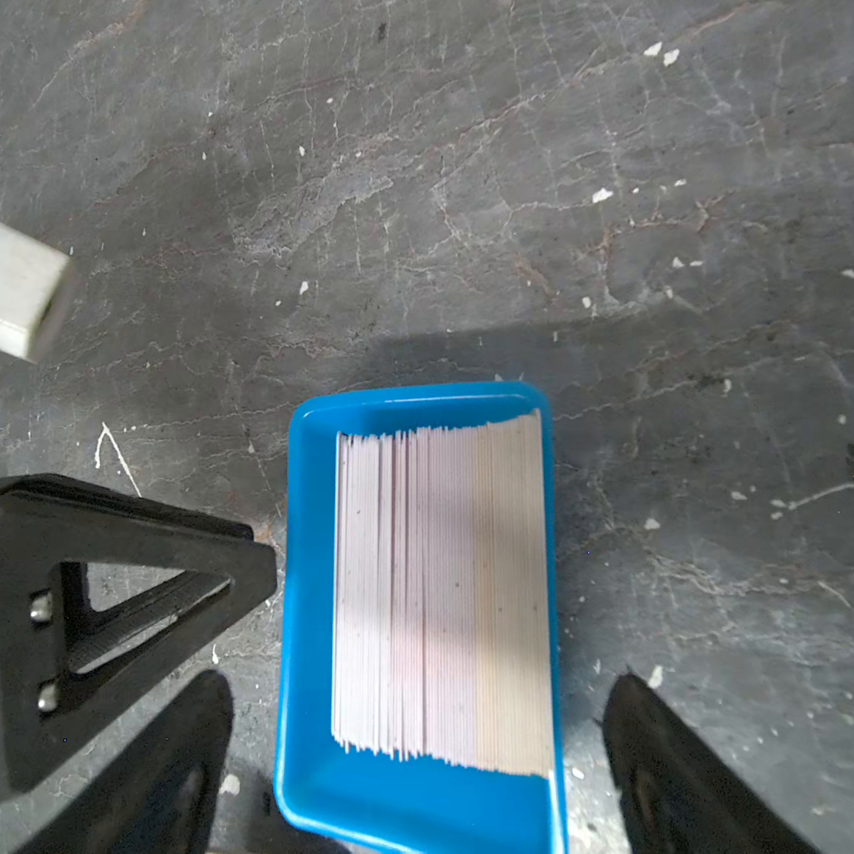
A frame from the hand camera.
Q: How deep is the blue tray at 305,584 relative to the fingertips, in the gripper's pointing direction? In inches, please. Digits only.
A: 2.5
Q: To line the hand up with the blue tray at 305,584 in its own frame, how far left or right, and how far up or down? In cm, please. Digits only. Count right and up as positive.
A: (-4.2, -3.6)
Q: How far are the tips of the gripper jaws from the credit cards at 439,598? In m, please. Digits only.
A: 0.044
